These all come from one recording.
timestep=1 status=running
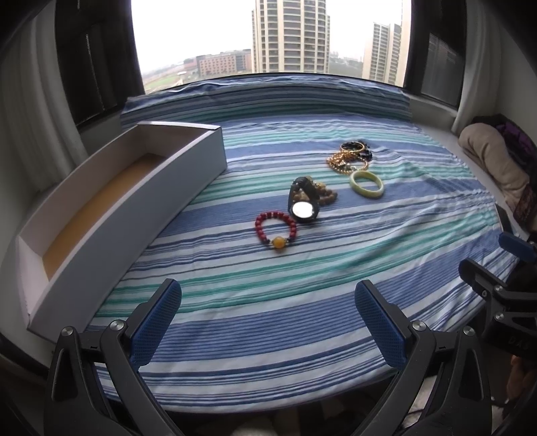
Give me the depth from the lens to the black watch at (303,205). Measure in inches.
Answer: 13.7
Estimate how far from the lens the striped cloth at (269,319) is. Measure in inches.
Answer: 9.2
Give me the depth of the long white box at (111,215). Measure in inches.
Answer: 8.8
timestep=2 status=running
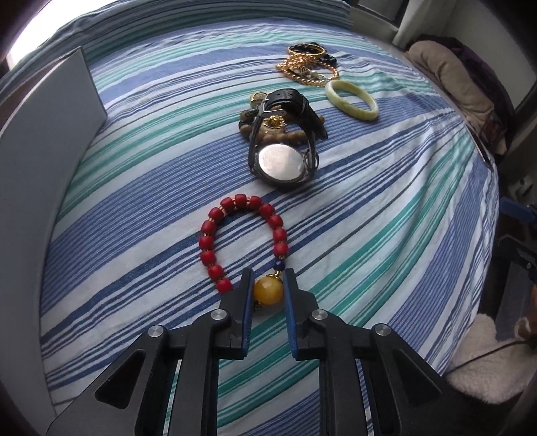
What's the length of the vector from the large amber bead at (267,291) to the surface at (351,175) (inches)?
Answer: 5.1
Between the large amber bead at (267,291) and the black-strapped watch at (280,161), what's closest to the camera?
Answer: large amber bead
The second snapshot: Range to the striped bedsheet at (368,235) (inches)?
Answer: 6.0
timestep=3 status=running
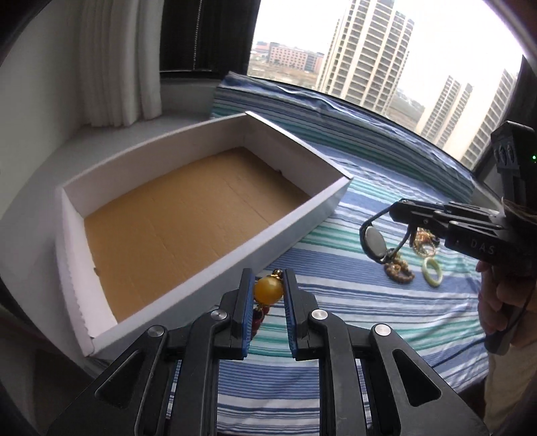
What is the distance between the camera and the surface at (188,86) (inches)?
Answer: 22.5
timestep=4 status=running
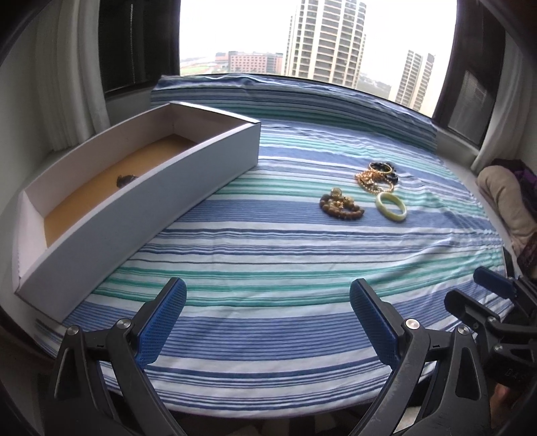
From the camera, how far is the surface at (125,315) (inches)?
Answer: 7.9
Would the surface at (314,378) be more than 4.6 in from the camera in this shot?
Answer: yes
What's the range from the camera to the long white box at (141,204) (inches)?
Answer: 9.4
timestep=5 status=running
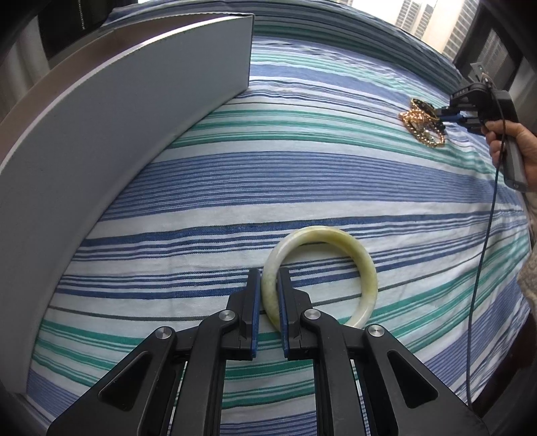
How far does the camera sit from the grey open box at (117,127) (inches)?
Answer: 4.2
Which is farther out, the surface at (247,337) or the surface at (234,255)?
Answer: surface at (234,255)
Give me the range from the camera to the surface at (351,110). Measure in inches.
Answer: 8.8
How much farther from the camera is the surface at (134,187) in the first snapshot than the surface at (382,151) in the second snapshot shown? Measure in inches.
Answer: 2.4
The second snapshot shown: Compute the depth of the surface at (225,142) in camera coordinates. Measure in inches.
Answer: 6.5
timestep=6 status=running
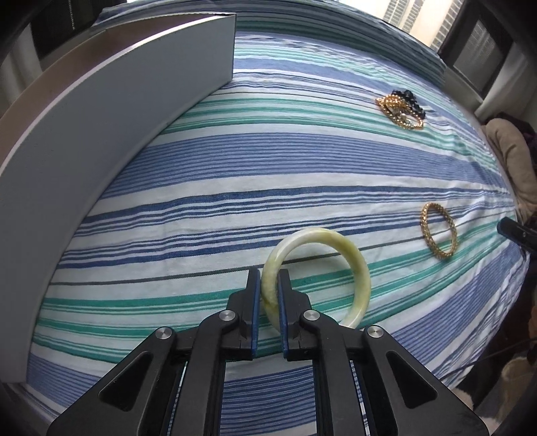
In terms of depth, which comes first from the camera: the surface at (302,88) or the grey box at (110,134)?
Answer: grey box at (110,134)
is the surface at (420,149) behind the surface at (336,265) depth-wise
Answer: yes
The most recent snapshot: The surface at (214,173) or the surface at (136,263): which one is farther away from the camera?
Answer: surface at (214,173)
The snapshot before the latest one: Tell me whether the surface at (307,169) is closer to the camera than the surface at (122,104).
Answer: no
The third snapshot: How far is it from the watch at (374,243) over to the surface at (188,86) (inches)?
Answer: 28.6
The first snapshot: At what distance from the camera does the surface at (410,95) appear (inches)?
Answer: 26.9
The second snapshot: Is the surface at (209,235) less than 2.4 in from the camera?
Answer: no
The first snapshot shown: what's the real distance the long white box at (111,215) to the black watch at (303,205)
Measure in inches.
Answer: 11.9
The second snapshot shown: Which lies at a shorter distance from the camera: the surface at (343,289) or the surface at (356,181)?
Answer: surface at (343,289)
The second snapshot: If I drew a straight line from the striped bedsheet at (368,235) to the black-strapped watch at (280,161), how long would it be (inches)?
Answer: 3.6
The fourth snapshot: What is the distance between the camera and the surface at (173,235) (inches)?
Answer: 11.6
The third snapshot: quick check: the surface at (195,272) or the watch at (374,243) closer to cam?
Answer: watch at (374,243)
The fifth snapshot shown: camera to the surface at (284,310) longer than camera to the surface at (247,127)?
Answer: no
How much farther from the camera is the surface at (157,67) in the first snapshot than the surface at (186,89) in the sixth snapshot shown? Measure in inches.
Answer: 16.1
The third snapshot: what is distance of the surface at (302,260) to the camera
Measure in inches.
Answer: 14.0
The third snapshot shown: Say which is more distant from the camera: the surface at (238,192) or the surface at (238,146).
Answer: surface at (238,146)
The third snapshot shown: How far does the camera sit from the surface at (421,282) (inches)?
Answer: 14.2
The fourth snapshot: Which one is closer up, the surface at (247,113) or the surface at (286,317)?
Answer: surface at (286,317)
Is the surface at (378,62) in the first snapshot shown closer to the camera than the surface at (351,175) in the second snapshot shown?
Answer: no
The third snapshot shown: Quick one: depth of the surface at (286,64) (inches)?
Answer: 24.2
